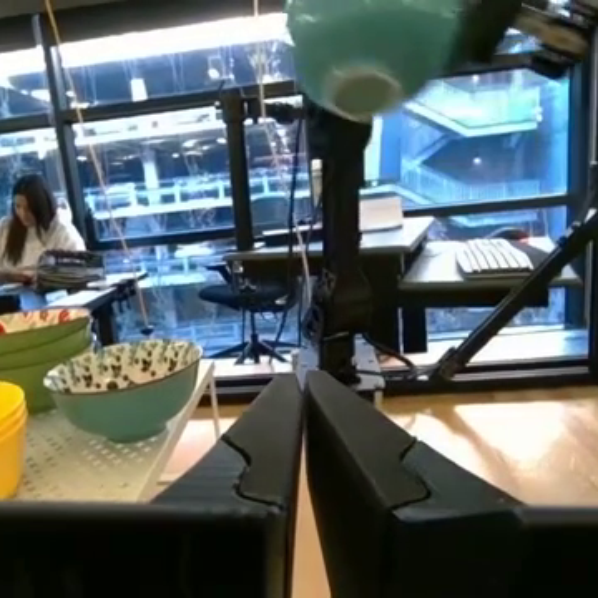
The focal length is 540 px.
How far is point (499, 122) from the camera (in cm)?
299.7
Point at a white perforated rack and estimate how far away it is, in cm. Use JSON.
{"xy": [82, 467], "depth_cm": 36.7}
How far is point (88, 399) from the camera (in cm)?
35.4
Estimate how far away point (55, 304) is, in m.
1.970
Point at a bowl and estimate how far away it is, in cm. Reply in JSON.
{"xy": [103, 406], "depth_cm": 35.8}
